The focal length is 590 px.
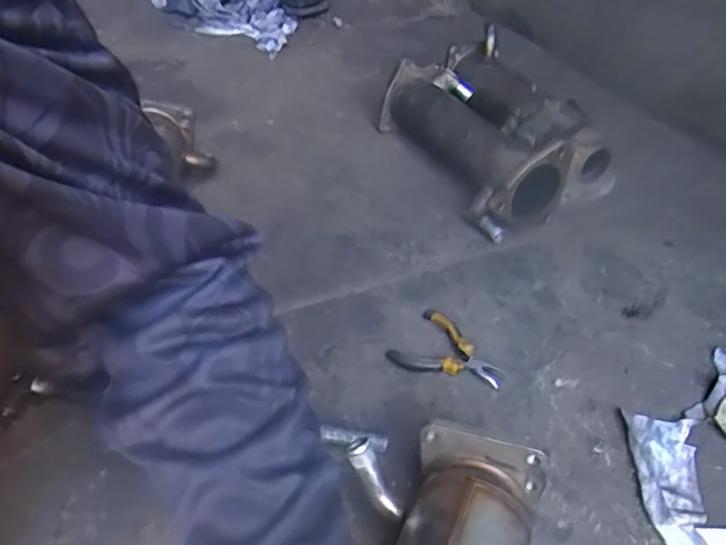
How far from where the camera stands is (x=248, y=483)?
226mm

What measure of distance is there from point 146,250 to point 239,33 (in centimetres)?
102.0

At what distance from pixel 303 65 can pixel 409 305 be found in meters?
0.644

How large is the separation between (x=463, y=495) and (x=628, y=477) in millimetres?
202

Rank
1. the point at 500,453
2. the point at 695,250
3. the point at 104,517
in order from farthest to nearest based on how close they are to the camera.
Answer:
1. the point at 695,250
2. the point at 104,517
3. the point at 500,453

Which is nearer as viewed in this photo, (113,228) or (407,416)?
(113,228)

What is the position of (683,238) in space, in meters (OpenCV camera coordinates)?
(0.413, -0.044, 0.759)

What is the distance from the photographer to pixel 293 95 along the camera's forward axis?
1004 mm

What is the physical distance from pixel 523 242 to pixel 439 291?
14.5 cm

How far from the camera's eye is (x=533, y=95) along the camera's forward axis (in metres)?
0.846

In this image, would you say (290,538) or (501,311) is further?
(501,311)

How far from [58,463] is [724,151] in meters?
0.932

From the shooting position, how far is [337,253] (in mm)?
736

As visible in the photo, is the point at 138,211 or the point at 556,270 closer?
the point at 138,211

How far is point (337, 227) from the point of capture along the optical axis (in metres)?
0.767

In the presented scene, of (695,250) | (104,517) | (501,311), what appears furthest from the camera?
(695,250)

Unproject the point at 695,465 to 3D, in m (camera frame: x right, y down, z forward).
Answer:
(0.297, 0.172, 0.527)

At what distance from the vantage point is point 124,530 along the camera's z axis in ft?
1.541

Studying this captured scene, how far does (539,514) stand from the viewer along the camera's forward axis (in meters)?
0.489

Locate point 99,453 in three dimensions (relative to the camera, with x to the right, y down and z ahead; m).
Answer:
(-0.232, 0.159, 0.518)

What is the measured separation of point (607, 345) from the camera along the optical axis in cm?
63.0

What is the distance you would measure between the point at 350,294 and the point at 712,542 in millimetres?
409

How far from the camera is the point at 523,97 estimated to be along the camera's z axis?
2.867 ft
